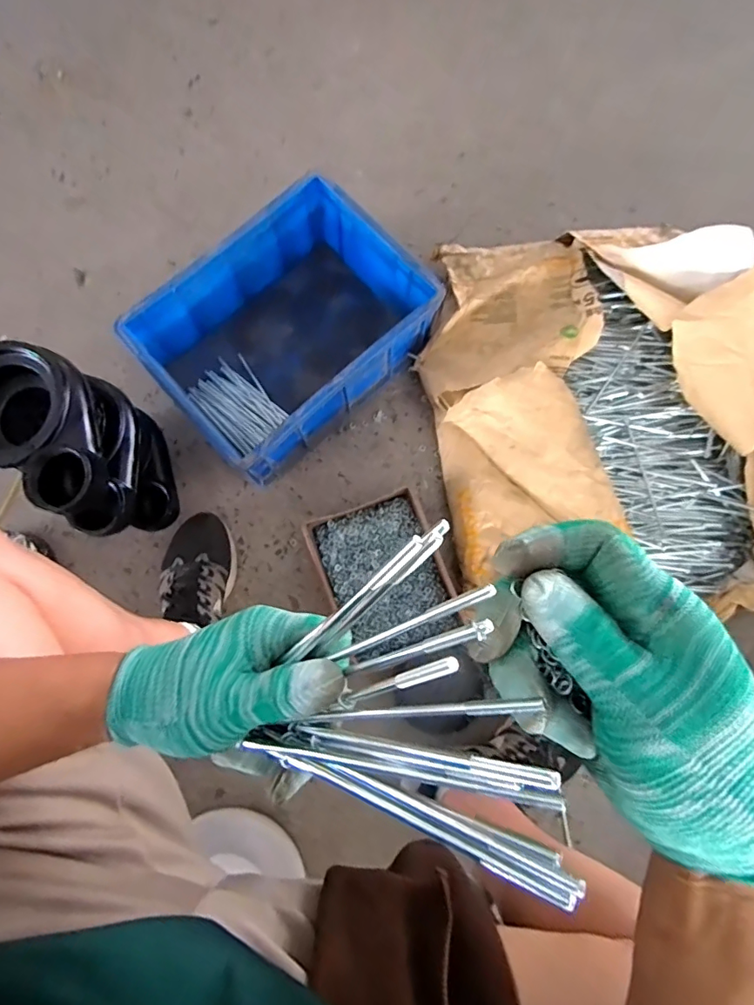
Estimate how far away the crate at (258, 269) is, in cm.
78.4
